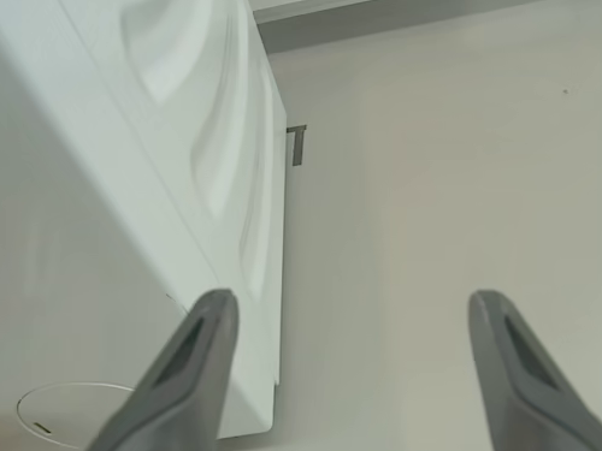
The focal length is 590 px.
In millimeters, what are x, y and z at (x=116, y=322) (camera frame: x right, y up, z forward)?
(-104, -54, 334)

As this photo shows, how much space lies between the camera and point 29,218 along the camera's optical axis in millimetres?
281

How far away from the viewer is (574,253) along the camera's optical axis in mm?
519

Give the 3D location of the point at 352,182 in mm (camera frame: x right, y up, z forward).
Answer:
(56, 50, 661)

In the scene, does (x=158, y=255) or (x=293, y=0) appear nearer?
(x=158, y=255)

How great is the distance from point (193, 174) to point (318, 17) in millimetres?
630

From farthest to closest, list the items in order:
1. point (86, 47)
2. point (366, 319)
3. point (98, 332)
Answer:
point (366, 319) → point (98, 332) → point (86, 47)

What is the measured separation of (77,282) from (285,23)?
0.74 metres

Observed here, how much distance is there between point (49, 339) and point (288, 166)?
41.0cm

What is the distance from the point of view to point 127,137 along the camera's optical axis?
12.27 inches

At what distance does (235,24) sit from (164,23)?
0.23 meters

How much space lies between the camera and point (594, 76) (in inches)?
27.39

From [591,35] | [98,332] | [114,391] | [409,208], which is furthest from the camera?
[591,35]

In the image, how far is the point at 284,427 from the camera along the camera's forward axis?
18.08 inches

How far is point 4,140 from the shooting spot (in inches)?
9.98

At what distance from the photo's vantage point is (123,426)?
79 mm

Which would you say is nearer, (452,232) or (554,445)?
(554,445)

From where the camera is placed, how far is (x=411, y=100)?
2.450 ft

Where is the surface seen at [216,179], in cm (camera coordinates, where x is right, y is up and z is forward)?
(-6.3, 3.5, 44.8)

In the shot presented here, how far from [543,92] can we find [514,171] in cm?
14.4

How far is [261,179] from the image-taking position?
0.59 meters

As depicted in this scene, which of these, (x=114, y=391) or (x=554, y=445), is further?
(x=114, y=391)

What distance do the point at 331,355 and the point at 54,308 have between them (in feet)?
0.81
